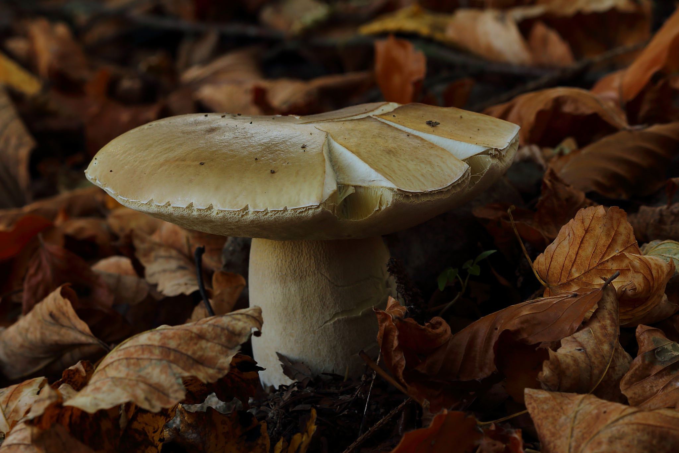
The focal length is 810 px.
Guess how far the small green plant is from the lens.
Close to 307 millimeters.

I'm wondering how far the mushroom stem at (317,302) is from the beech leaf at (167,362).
~73 millimeters

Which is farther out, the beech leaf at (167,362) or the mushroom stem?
The mushroom stem is the more distant one.

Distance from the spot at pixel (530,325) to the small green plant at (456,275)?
It comes to 53 millimeters.

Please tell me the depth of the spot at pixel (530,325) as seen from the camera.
Estimated at 259 millimeters.

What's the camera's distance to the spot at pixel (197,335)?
244 millimeters from the camera.

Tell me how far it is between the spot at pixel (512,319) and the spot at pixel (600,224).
Looks like 46 millimeters.

